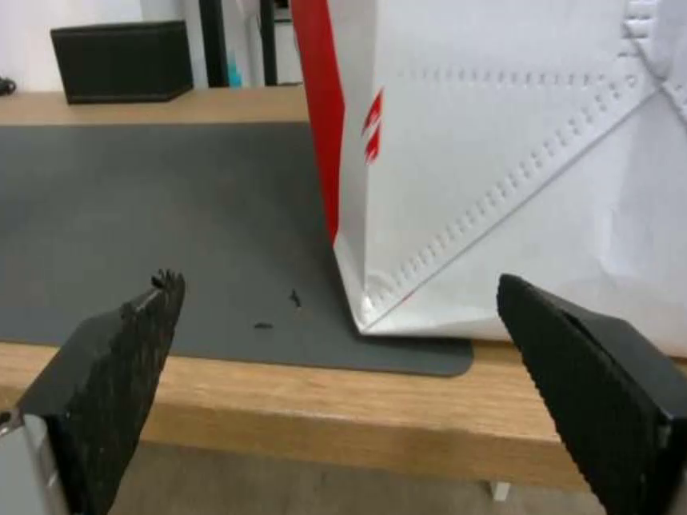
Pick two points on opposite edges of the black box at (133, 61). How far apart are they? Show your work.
True size ≈ 22.7 cm
Edge pixels: (59, 66), (189, 59)
Size in pixels = √((189 - 59)² + (66 - 59)²) = 130 px
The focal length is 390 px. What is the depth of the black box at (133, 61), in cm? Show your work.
Distance = focal length × true size / size in pixels = 390 × 22.7 / 130 = 68.1 cm
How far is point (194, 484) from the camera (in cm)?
106.7
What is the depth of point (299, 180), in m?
0.38
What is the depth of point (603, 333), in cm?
9.0
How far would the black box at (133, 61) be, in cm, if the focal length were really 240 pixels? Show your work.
Distance = focal length × true size / size in pixels = 240 × 22.7 / 130 = 41.9 cm
